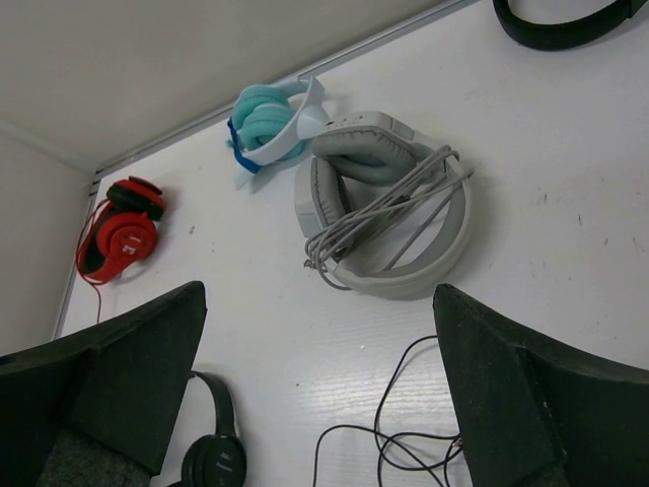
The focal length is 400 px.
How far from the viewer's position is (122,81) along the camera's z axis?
680 mm

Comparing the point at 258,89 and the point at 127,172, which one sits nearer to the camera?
the point at 258,89

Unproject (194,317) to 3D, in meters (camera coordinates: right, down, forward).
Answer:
(-0.048, 0.026, 0.136)

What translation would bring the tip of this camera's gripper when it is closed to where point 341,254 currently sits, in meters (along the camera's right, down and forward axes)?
(0.014, -0.004, 0.297)

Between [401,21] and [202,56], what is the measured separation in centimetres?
31.4

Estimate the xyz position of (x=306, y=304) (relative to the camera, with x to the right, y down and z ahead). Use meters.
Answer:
(-0.032, 0.076, 0.473)

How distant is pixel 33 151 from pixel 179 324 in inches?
37.07

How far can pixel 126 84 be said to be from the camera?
68.7 cm

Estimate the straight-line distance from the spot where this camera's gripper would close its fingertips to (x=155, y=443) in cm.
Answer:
7.0

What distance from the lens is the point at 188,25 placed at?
0.580 meters

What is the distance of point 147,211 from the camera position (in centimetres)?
64.4

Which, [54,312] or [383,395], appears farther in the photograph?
[54,312]

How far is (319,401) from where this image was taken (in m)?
0.421

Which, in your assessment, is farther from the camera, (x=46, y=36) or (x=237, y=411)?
(x=46, y=36)

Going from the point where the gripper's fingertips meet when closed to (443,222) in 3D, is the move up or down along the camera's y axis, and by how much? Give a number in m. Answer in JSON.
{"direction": "up", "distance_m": 0.037}

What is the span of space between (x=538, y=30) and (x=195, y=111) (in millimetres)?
583

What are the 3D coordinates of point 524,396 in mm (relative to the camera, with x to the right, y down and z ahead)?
(38, 31, 78)

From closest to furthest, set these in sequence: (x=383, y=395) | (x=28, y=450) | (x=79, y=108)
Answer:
(x=28, y=450), (x=383, y=395), (x=79, y=108)

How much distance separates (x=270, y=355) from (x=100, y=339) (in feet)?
1.316

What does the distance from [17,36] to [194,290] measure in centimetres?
70.5

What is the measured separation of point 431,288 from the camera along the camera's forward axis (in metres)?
0.403

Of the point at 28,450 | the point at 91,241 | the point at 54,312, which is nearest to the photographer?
the point at 28,450

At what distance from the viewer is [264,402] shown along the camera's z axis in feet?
1.490

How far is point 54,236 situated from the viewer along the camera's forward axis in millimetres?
827

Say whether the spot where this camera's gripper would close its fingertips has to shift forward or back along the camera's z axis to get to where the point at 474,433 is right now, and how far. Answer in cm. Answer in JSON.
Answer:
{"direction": "back", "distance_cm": 4.2}

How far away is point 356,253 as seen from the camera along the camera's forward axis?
46.3 centimetres

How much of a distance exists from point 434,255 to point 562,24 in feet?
0.908
